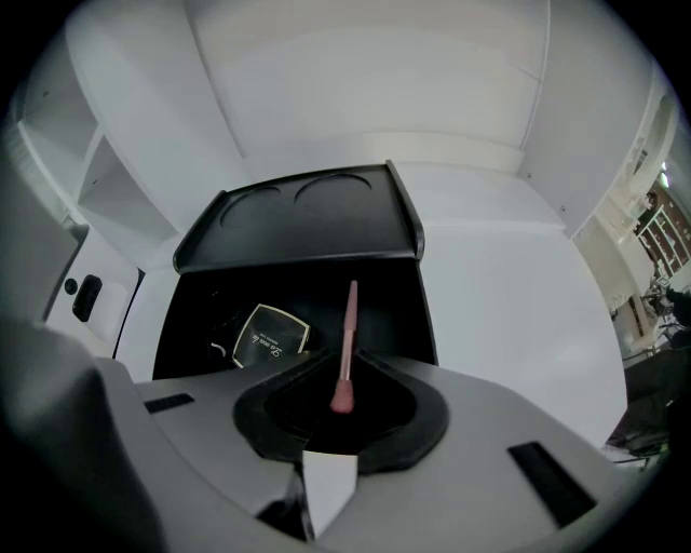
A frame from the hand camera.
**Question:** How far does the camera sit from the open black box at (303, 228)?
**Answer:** around 13.6 centimeters

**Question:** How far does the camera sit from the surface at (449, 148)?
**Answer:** around 26.7 centimeters

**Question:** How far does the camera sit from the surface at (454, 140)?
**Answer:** around 25.2 centimeters

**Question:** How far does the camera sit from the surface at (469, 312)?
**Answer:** around 14.3 centimeters

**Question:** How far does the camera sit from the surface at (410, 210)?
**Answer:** around 11.4 centimeters

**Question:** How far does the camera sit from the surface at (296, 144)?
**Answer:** around 27.7 centimeters

